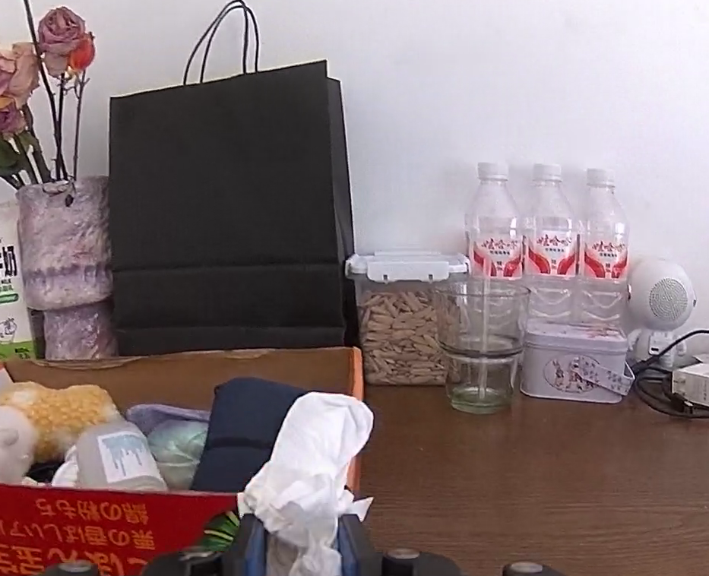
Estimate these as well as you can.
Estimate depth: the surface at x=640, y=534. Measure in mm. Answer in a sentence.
The estimated depth of the surface at x=640, y=534 from the camera is 281 millimetres.
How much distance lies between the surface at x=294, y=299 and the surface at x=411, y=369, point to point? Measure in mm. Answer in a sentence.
The Euclidean distance from the surface at x=294, y=299 to the surface at x=411, y=369 measures 134 millimetres.
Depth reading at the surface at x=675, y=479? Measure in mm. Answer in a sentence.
The z-distance from the camera to the surface at x=675, y=479 is 342 millimetres.
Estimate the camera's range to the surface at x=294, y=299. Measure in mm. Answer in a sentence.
Seen from the camera, the surface at x=294, y=299 lies at a depth of 550 millimetres.
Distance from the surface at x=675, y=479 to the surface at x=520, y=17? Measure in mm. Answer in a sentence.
The distance from the surface at x=520, y=17 to the surface at x=675, y=479 is 510 millimetres.
